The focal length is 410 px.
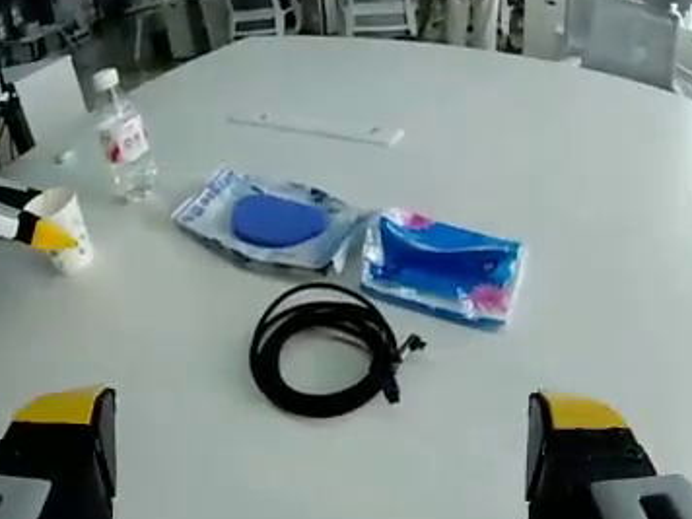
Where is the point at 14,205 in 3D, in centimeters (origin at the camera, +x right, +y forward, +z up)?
(-36.4, 34.2, 5.0)

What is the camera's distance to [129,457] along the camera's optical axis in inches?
9.52

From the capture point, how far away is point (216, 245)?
412 mm

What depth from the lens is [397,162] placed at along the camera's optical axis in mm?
513

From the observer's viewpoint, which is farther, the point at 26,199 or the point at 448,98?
the point at 448,98

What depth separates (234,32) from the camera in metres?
2.856

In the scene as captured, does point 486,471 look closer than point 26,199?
Yes

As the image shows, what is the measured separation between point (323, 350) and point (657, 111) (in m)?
0.833

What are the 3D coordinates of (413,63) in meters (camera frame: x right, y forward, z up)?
(0.158, 0.840, 0.436)

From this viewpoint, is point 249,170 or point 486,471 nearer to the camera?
point 486,471

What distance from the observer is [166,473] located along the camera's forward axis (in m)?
0.236

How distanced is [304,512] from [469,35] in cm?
289.1

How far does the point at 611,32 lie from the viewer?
138.0 centimetres

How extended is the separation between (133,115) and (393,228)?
336 millimetres

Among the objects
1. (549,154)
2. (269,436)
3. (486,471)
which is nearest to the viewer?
(486,471)

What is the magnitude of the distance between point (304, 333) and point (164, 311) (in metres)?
0.133

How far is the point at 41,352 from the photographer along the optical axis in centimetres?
30.6

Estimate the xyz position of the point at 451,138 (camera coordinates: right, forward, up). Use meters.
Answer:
(0.153, 0.554, 0.168)

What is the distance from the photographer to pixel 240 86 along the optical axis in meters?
0.789

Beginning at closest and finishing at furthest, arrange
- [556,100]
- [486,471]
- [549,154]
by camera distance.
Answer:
[486,471]
[549,154]
[556,100]

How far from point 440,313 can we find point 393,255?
2.66 inches

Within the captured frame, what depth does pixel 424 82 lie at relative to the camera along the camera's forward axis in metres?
0.734

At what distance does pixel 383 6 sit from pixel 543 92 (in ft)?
7.206
